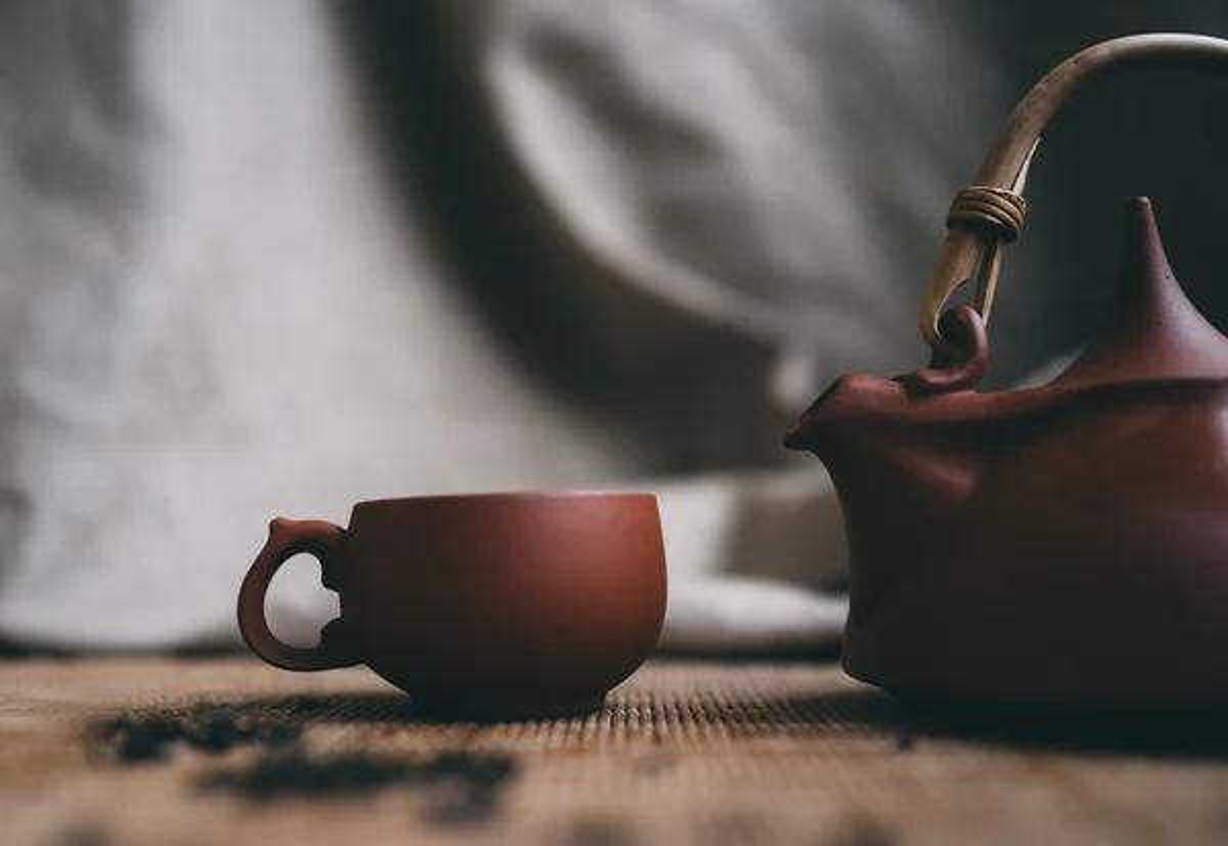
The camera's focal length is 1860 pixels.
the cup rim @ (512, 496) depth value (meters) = 0.367
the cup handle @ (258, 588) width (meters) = 0.020
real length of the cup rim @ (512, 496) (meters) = 0.060
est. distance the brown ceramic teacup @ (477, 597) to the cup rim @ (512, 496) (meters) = 0.021
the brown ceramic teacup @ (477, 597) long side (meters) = 0.083
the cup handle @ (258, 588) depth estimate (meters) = 0.394
